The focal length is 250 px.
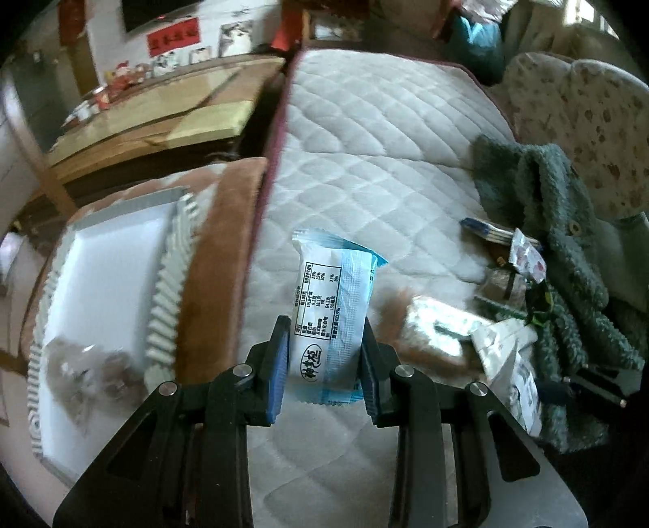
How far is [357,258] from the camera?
0.11 meters

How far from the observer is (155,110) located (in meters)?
0.54

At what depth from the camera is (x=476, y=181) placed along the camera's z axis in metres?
0.38

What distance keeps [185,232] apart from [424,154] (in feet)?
1.31

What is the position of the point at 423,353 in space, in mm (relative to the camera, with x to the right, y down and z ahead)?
(85, 73, 188)

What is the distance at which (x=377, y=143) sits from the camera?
1.273 ft

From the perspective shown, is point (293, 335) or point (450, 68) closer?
point (293, 335)

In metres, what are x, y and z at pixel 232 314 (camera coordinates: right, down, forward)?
(-0.082, 0.044, 0.217)

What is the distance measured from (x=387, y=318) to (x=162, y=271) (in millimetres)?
203

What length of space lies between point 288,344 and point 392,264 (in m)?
0.18

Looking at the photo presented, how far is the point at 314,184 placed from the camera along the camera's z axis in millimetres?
336

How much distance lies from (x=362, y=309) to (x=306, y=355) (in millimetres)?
31

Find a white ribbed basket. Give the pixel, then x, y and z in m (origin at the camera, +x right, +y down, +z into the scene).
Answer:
(170,280), at (-0.128, 0.013, 0.185)

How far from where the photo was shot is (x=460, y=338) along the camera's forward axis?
19.1cm

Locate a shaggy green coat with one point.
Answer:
[568, 244]

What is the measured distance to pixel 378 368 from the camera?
0.265ft

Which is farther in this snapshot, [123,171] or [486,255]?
[123,171]

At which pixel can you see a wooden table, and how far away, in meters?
(162, 110), 0.526 meters

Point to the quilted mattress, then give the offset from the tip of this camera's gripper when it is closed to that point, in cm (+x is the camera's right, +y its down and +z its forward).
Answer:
(385, 142), offset (11.2, -24.9, 25.7)

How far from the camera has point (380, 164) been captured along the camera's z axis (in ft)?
1.25

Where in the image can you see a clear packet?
(89, 366)

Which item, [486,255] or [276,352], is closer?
[276,352]
